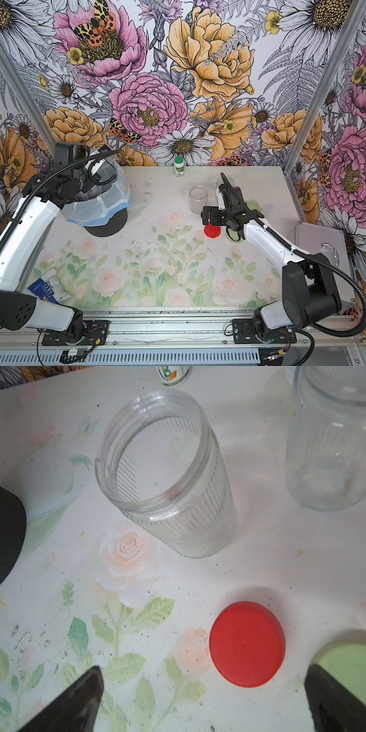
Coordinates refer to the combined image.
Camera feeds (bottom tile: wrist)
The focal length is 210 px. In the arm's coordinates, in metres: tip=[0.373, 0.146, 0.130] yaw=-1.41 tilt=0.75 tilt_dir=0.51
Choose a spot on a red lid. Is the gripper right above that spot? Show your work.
Red lid: at (248, 644)
Where the gripper would land: (238, 642)
Offset right in the picture ≈ 0.009 m
Offset up in the picture ≈ -0.001 m
Picture right, in the arm's axes = (cos(yaw), sin(yaw)) = (cos(-1.41), sin(-1.41)) = (0.160, -0.987)
Picture up, in the arm's axes = (-sin(yaw), cos(yaw)) = (0.987, 0.160)
Move = offset right × picture right + offset up × picture up = 0.009 × (0.160, -0.987) + (-0.001) × (0.987, 0.160) = (0.000, -0.009) m
Goal = tip + move = (0.373, 0.146) + (0.000, -0.009) = (0.373, 0.137) m
Length of the move = √(0.000² + (-0.009)²) = 0.009 m
Lined up (within 0.02 m)? 0.009 < 0.02, so yes
